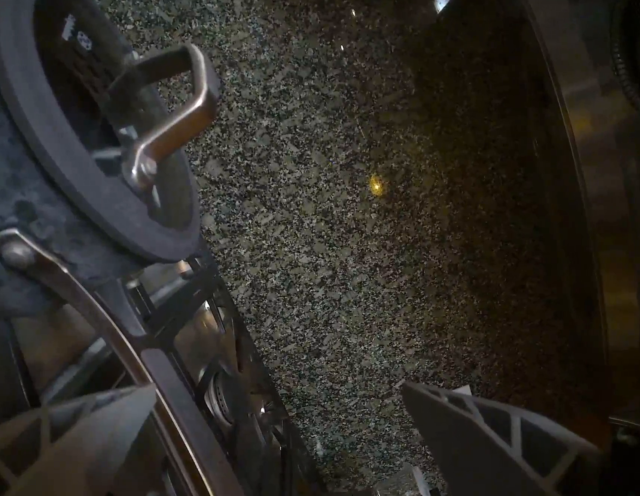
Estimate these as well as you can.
(1) Using depth, how far is the point at (318, 415) from the point at (479, 226)? (Unit: mm)
Solution: 450
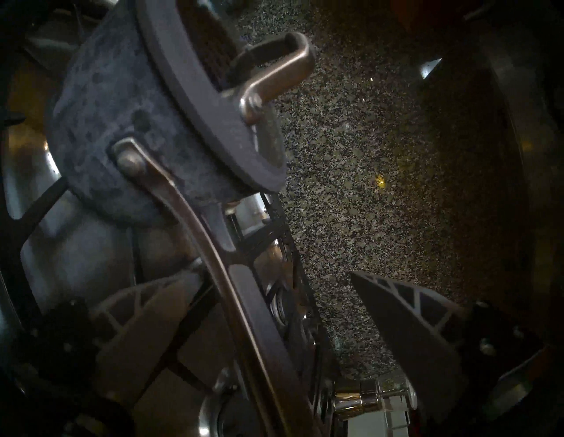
(2) Using depth, how far is the point at (341, 281) from the point at (200, 239)? (Unit: mm)
Solution: 544
